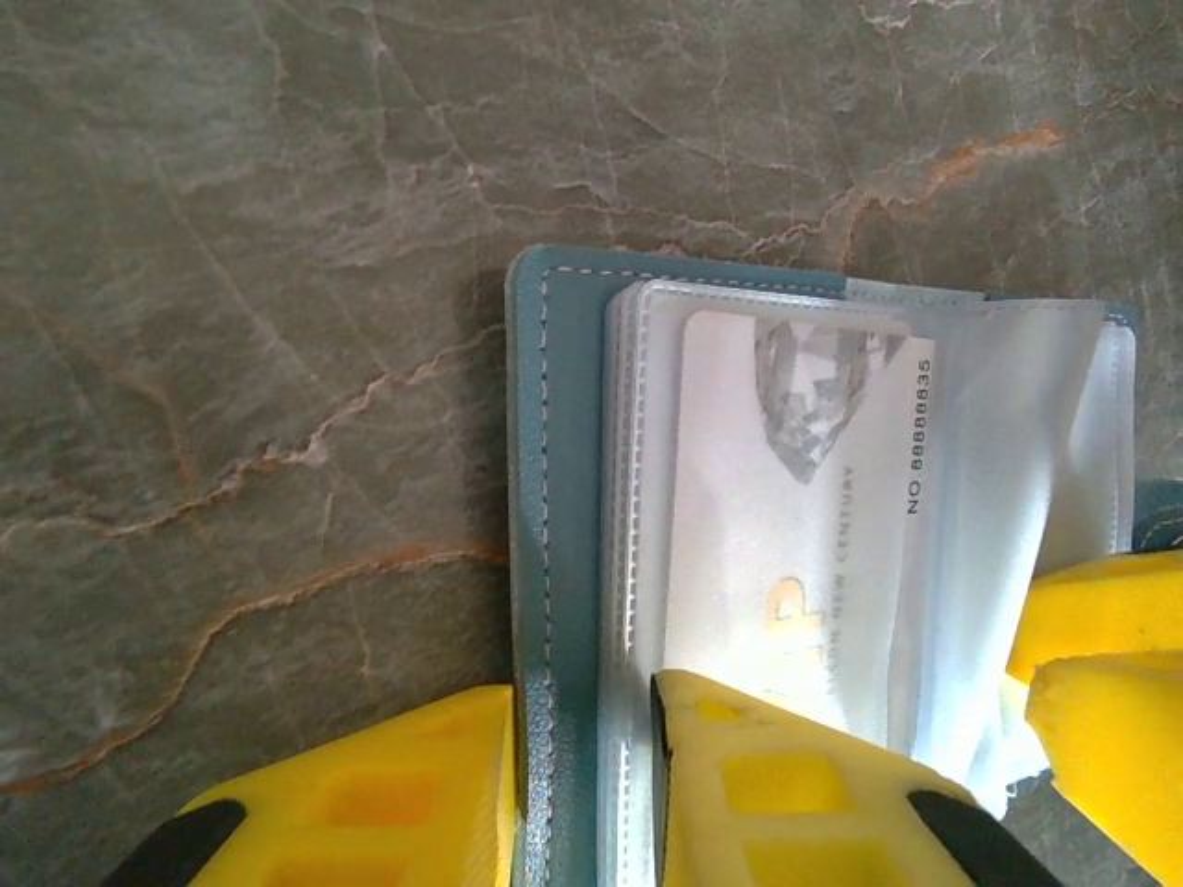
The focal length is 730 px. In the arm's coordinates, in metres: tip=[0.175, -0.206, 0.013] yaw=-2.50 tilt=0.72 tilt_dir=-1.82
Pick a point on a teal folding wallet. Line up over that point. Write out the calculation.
Teal folding wallet: at (561, 287)
Going straight down, the gripper lands at: (591, 714)
Gap right in the picture ~ -0.005 m
Gap up in the picture ~ 0.054 m
Picture right, in the arm's axes = (cos(yaw), sin(yaw)) = (cos(-2.50), sin(-2.50)) = (-0.801, -0.598)
Picture up, in the arm's axes = (-sin(yaw), cos(yaw)) = (0.598, -0.801)
Move = gap right * picture right + gap up * picture up = -0.005 * (-0.801, -0.598) + 0.054 * (0.598, -0.801) = (0.036, -0.040) m
New position = tip + move = (0.175, -0.206) + (0.036, -0.040) = (0.211, -0.246) m
Distance to move = sqrt(0.036**2 + (-0.040)**2) = 0.054 m
Lined up before moving (within 0.02 m)? 0.054 >= 0.02, so no
